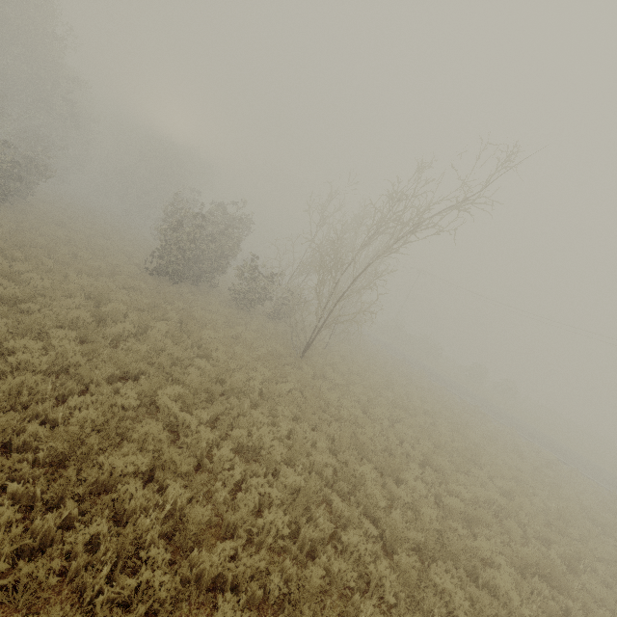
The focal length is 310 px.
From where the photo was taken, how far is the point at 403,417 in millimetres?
14766

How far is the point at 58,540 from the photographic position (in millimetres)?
3979

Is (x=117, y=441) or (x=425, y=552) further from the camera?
(x=425, y=552)

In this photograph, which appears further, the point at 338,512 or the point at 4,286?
the point at 4,286

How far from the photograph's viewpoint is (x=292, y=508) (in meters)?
6.12

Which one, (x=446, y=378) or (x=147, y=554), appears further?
(x=446, y=378)

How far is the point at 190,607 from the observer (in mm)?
4090

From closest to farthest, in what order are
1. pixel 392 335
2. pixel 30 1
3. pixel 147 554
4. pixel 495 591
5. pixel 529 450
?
pixel 147 554 → pixel 495 591 → pixel 529 450 → pixel 30 1 → pixel 392 335

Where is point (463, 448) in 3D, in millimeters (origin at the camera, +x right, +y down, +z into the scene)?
(6430, 5829, 12820)

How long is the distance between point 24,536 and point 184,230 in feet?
55.7

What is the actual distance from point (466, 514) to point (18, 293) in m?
14.1

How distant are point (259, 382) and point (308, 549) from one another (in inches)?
230

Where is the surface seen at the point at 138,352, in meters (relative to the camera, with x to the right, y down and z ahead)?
(-5.02, 1.30, 9.11)

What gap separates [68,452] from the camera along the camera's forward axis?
5281 mm

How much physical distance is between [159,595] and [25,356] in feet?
18.2

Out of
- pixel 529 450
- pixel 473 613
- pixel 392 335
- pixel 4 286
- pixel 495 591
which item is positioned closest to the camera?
pixel 473 613

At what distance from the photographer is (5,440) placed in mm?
4816

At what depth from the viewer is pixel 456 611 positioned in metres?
5.32

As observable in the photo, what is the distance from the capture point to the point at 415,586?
566 centimetres

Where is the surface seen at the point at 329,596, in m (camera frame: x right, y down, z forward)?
(0.34, 4.71, 5.05)

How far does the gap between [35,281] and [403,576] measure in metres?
13.5
